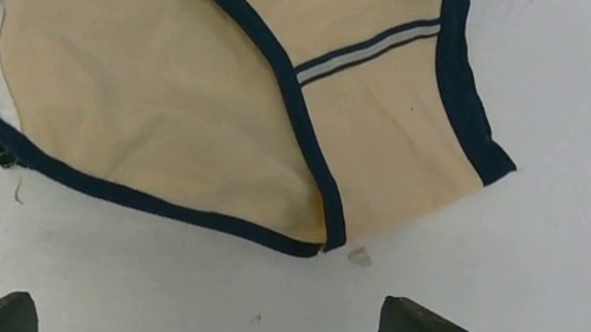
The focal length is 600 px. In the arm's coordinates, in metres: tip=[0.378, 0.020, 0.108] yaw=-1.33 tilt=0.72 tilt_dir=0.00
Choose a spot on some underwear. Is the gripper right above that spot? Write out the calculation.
Underwear: at (211, 65)
Where the gripper would land: (158, 230)
Offset right in the picture ≈ 0.019 m
Offset up in the picture ≈ 0.064 m
Picture right, in the arm's axes = (cos(yaw), sin(yaw)) = (cos(-1.33), sin(-1.33)) = (0.238, -0.971)
Picture up, in the arm's axes = (-sin(yaw), cos(yaw)) = (0.971, 0.238)
Move = offset right · picture right + offset up · picture up = 0.019 · (0.238, -0.971) + 0.064 · (0.971, 0.238) = (0.067, -0.003) m
Goal = tip + move = (0.378, 0.020) + (0.067, -0.003) = (0.445, 0.017) m
Length of the move = √(0.067² + (-0.003)²) = 0.067 m
Lined up (within 0.02 m)? 0.067 ≥ 0.02, so no
